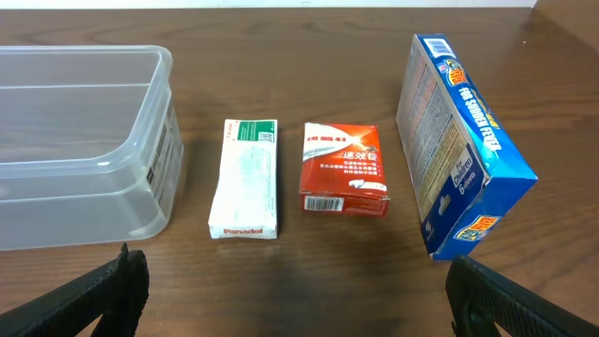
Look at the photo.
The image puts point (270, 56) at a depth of 42.4 centimetres.
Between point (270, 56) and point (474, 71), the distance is 28.3 centimetres.
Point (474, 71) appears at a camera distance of 41.6 centimetres.
